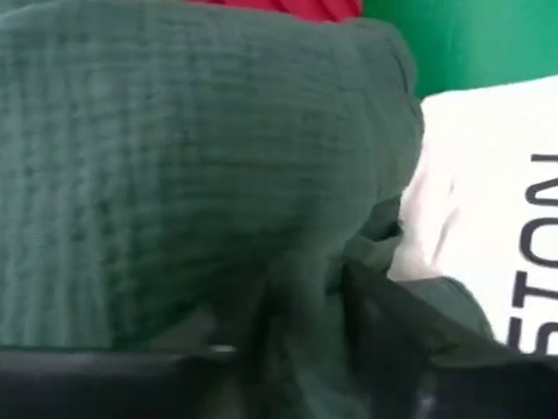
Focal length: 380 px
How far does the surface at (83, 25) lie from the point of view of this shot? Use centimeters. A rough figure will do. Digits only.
8
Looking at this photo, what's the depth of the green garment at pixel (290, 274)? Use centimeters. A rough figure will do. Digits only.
10
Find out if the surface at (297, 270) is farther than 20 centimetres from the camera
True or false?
false
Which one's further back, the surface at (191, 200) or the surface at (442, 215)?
surface at (442, 215)
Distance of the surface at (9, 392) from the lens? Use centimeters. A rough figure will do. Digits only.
3
